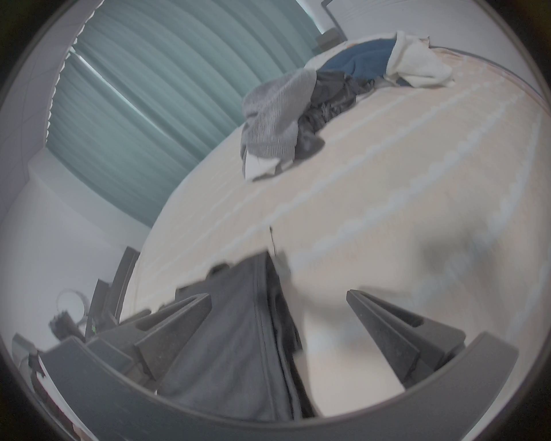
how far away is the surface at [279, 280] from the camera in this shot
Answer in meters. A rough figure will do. Roughly 0.14 meters from the viewpoint.
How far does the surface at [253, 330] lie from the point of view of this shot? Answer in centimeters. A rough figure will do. Roughly 11 centimeters from the viewpoint.
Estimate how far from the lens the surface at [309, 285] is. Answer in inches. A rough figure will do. The depth is 5 inches.
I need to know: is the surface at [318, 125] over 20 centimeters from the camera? yep
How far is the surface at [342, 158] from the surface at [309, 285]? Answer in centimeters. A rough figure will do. Close to 16 centimeters.
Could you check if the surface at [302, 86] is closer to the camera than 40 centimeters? yep
